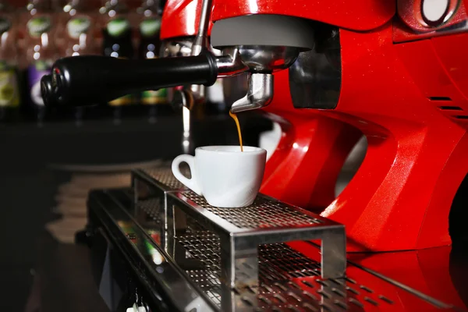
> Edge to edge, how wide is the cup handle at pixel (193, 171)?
around 0.019 m
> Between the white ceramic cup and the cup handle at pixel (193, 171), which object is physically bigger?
the white ceramic cup
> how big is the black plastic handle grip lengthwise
around 0.134 m
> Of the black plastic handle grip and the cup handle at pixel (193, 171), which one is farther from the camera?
the cup handle
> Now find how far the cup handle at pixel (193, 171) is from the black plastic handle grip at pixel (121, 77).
around 0.154 m
